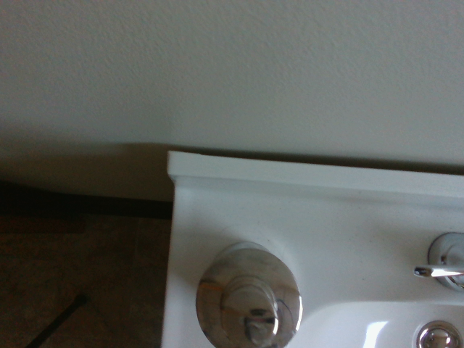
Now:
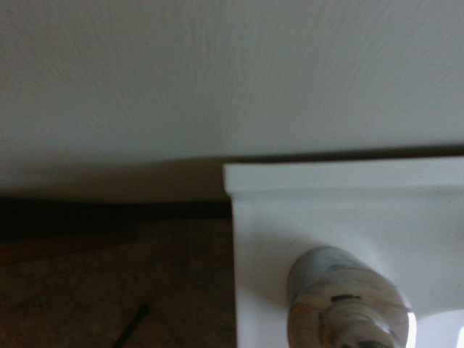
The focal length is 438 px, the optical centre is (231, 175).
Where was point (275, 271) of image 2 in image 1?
[203, 256]
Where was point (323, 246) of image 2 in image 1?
[247, 239]
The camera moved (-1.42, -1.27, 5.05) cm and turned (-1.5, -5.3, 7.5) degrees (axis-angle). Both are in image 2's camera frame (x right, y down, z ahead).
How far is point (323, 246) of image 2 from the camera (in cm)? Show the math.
In image 1: (247, 239)
Lens distortion: small
Corrected for the turn = (247, 239) rotated by (1.5, 5.3, -7.5) degrees = (295, 223)
Parallax in x = 295 - 323 = -28 px
Pixels from centre = 295 - 231 = 64 px
Depth = (focal length * move right - pixels from centre * move ahead) / parallax = (438 * (-1.42) - 64 * 5.05) / (-28) = (-621.96 - 323.2) / (-28) = -945.16 / (-28) = 33.8 cm
